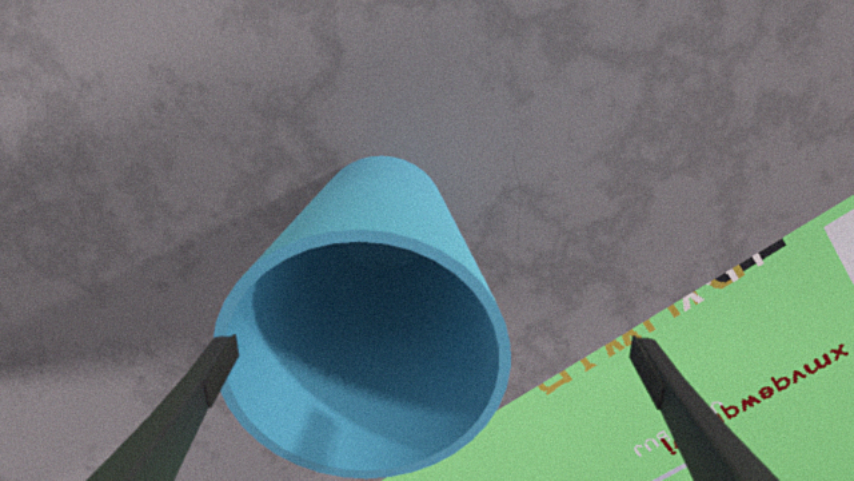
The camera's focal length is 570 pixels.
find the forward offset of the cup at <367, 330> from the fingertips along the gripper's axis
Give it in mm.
Something like 74mm.
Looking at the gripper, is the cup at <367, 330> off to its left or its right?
Left for the cup at <367, 330>.
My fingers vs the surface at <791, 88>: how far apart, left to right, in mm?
I'd say 143mm to the right.
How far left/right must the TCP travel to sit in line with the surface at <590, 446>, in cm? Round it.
My estimate is 8cm to the right.
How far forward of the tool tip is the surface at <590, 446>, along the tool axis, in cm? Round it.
12cm from the fingertips.
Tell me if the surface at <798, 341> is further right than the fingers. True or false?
True.
